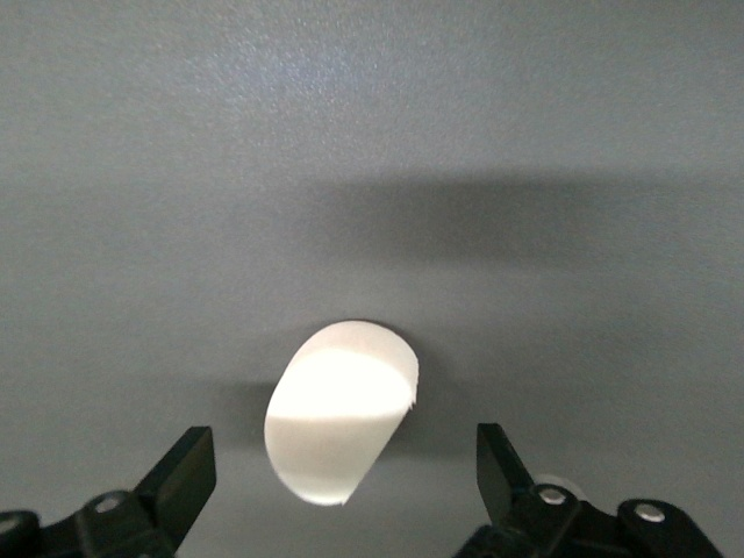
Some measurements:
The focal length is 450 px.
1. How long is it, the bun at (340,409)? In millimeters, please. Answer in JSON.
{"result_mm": 65}
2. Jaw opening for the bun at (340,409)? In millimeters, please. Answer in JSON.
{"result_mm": 42}
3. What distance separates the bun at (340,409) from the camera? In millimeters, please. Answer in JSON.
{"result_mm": 147}
